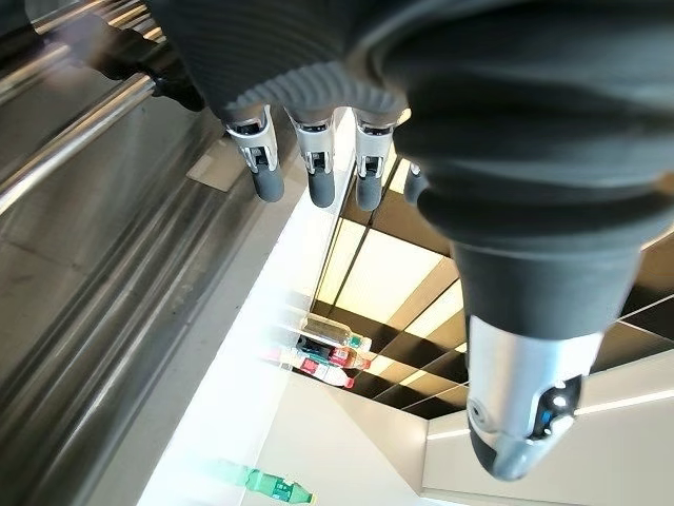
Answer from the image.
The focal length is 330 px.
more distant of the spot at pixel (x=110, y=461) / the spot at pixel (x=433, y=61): The spot at pixel (x=110, y=461)
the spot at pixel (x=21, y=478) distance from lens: 99 millimeters
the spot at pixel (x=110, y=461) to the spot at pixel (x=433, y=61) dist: 139 millimeters
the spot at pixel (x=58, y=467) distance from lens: 102 millimeters
